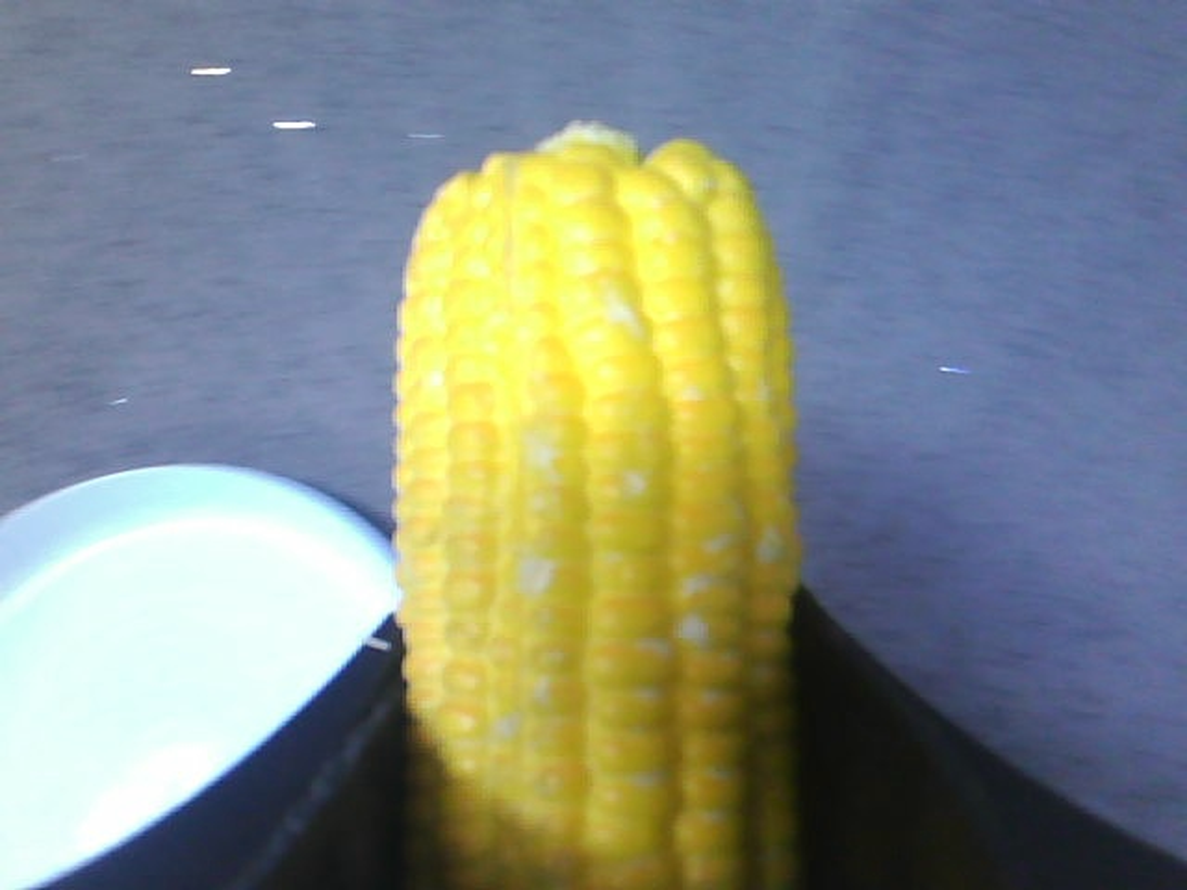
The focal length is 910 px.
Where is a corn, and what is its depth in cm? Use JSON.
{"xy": [599, 546], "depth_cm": 9.4}
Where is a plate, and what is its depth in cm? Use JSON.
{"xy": [182, 603], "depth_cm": 28.9}
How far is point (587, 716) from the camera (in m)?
0.091
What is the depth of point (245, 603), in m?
0.288
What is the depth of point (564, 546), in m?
0.094
